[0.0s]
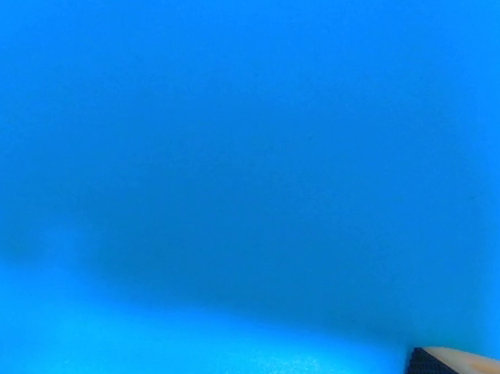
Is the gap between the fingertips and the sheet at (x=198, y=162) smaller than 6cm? yes
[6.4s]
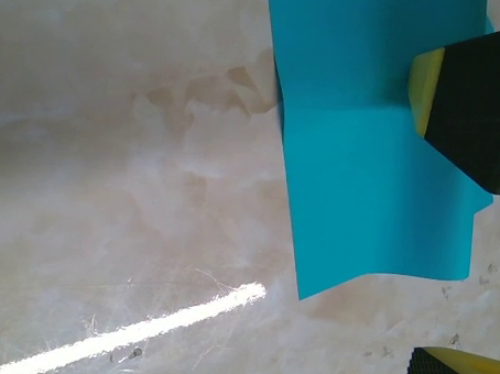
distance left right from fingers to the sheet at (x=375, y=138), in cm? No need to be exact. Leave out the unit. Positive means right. +9
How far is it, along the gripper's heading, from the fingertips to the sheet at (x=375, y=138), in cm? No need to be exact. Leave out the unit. 14
